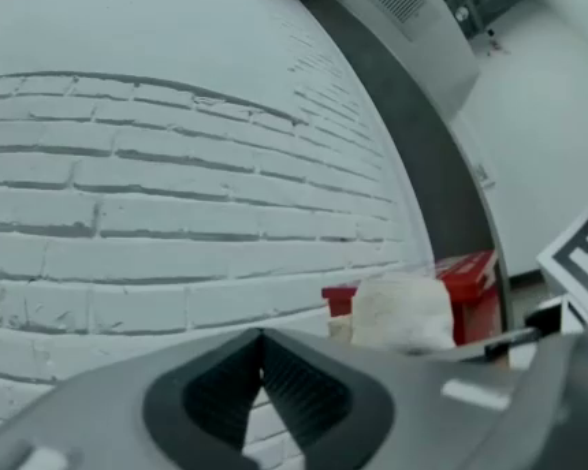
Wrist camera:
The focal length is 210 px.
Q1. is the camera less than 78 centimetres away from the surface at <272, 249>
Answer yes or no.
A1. yes

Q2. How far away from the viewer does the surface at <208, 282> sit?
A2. About 25.9 centimetres.

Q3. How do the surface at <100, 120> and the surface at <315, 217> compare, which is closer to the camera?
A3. the surface at <100, 120>

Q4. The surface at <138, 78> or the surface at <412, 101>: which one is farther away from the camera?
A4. It's the surface at <412, 101>.

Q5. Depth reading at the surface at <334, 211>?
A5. It's about 45.9 centimetres away.

